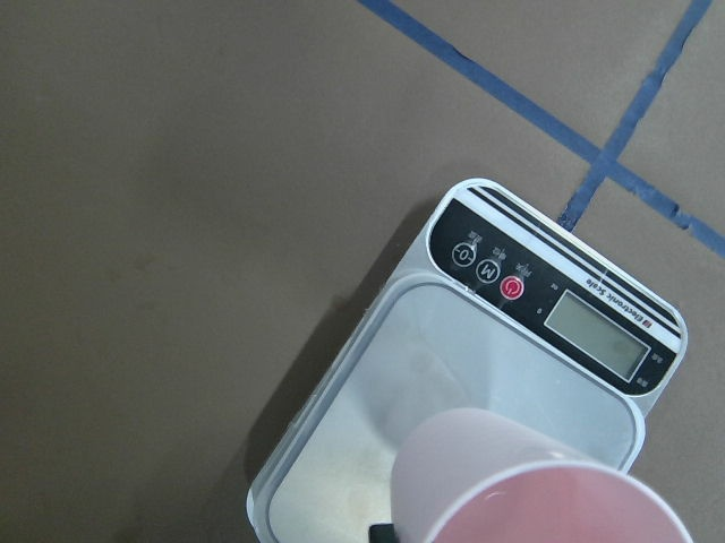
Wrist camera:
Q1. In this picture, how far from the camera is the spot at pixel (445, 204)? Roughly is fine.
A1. Approximately 10 inches.

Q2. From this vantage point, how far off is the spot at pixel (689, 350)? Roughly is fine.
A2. Approximately 11 inches.

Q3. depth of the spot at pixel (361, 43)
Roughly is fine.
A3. Approximately 11 inches.

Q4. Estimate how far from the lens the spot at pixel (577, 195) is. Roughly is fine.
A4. Approximately 11 inches.

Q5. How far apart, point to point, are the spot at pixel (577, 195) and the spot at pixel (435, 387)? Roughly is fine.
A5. Approximately 5 inches.

